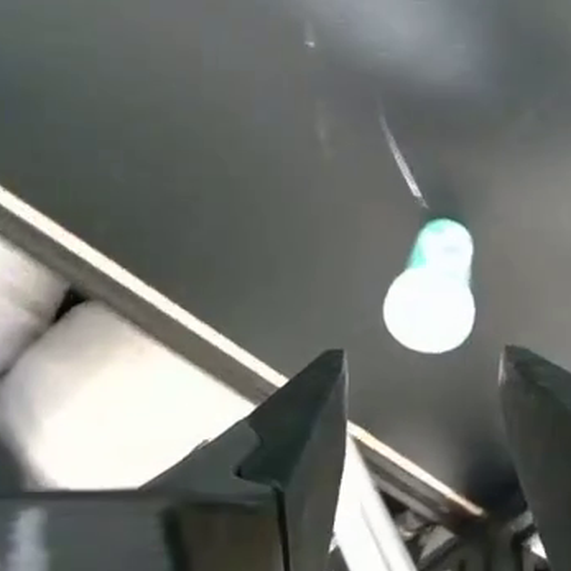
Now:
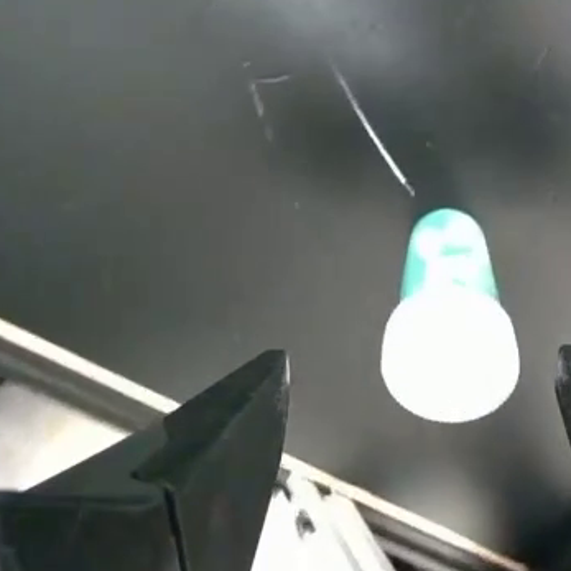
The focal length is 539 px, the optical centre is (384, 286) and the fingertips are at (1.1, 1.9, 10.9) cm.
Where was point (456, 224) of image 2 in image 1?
[452, 232]
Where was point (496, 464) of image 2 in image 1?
[464, 422]
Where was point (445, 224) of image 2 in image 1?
[443, 231]
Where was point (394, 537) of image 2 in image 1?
[385, 475]
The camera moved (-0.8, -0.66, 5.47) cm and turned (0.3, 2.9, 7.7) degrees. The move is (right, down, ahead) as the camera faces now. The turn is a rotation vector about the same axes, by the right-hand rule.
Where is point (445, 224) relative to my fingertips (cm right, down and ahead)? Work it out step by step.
In image 1: (443, 231)
Lens distortion: small
With the camera's turn undone = (443, 231) rotated by (-0.3, -2.9, -7.7) degrees = (408, 229)
Shift in x = 408 − 445 = -37 px
Pixels from centre = 408 − 384 = 24 px
Depth = (focal length × move right − pixels from centre × move ahead) / shift = (539 × (-0.8) − 24 × 5.47) / (-37) = (-431.2 − 131.28) / (-37) = -562.48 / (-37) = 15.2 cm
Right of the camera = (x − centre x) × depth / focal length = (445 − 384) × 15.2 / 539 = 1.7 cm
Down from the camera = (y − centre y) × depth / focal length = (224 − 286) × 15.2 / 539 = -1.7 cm
Offset = (right, down, depth) − fingertips = (1.7, -1.7, 15.2) − (1.1, 1.9, 10.9) = (0.6, -3.6, 4.3) cm
Between the fingers? no
